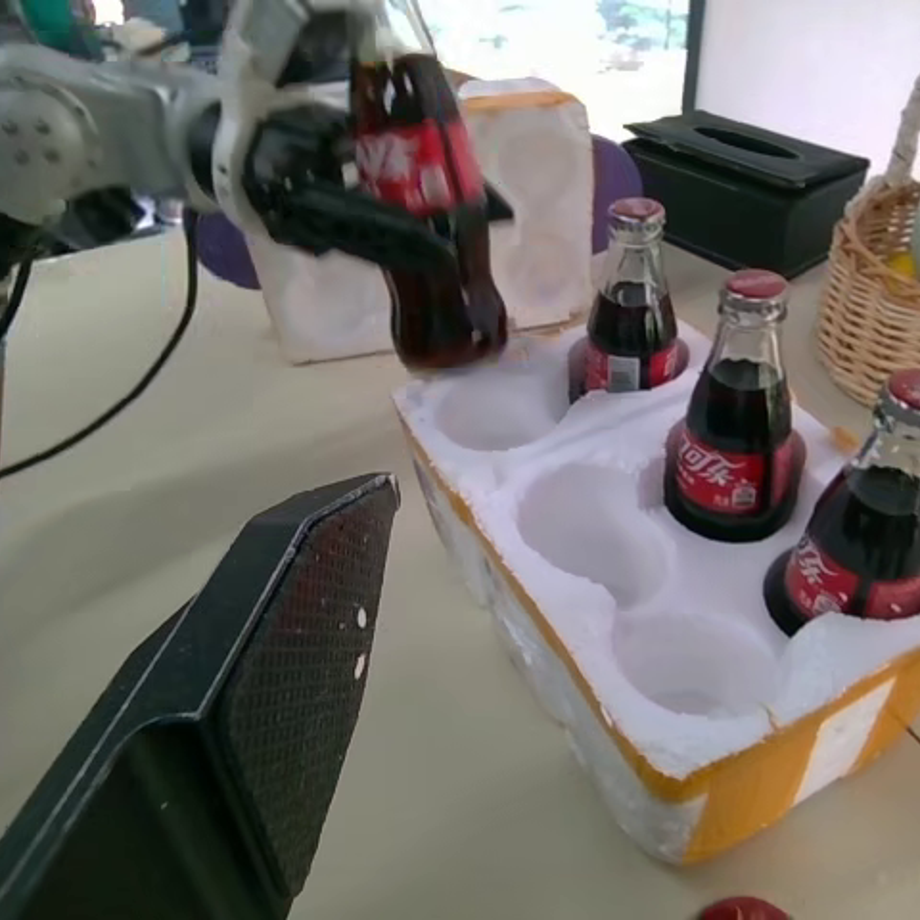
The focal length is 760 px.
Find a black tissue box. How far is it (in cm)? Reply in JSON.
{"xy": [754, 196], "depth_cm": 65.8}
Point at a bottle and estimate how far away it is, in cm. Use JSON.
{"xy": [863, 560], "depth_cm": 27.2}
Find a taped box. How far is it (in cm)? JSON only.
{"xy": [706, 719], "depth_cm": 25.8}
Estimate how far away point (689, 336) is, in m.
0.425
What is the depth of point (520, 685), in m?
0.378
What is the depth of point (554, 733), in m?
0.357
